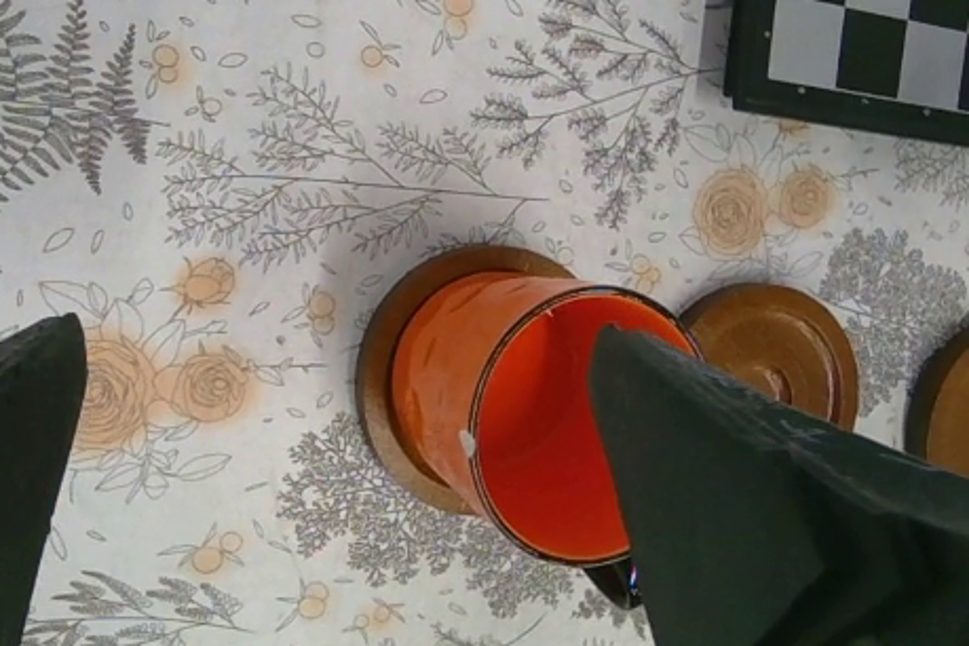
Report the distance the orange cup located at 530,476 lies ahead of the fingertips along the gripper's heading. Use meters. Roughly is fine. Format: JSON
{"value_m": 0.07}

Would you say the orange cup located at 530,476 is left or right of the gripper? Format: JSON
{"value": "right"}

